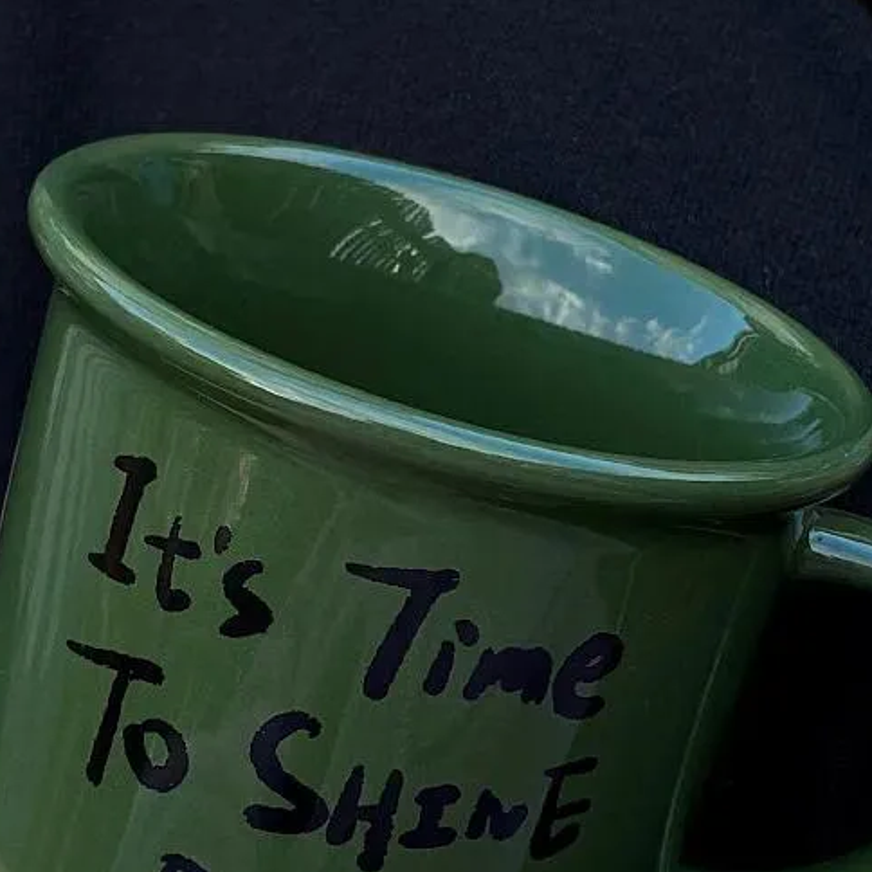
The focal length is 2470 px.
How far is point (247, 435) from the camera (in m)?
0.244
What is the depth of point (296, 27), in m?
0.331
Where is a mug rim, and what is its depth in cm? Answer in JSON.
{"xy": [404, 420], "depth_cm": 23.8}
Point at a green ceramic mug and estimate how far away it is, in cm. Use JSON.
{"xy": [399, 631], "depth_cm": 24.7}
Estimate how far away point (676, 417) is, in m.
0.288
